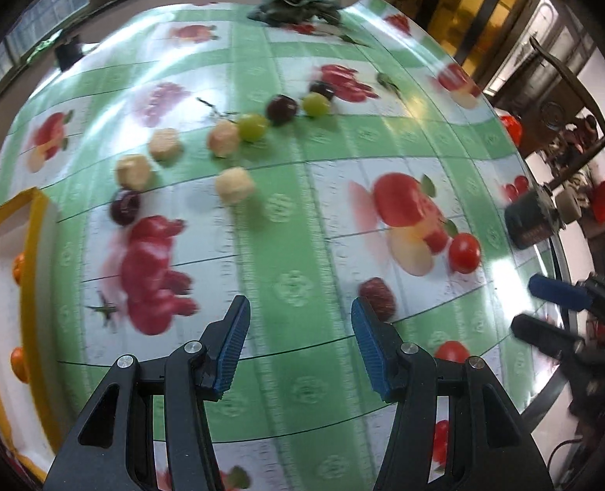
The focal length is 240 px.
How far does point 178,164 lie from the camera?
6.86 inches

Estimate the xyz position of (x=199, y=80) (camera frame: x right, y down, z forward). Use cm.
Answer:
(-12.1, -19.6, 21.6)

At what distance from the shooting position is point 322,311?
0.150 m

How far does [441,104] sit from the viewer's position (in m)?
0.251

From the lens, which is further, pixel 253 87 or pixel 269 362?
pixel 253 87

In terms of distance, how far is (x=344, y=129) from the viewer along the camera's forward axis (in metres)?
0.205

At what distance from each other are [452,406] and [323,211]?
146 mm

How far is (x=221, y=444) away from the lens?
0.364 ft

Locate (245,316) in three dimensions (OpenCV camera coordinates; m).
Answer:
(-0.027, 0.033, 0.107)

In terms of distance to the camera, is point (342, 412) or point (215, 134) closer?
point (342, 412)

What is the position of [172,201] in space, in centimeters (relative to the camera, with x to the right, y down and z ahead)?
(-10.0, -3.4, 16.4)

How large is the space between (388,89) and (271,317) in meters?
0.293

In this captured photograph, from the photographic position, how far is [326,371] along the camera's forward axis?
0.137 m

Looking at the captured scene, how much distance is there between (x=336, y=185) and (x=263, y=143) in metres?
0.071

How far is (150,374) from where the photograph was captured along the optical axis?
0.206 ft

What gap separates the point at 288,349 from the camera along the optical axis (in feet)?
0.458

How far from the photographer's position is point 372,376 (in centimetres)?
7.8

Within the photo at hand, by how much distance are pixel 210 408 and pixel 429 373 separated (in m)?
0.132

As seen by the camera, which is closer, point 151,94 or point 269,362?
point 269,362

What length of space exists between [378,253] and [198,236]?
128mm

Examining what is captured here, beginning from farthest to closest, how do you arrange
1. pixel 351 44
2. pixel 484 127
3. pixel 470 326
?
pixel 351 44, pixel 484 127, pixel 470 326

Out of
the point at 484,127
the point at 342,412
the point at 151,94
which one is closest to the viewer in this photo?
the point at 342,412

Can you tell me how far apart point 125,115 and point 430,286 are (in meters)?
0.355
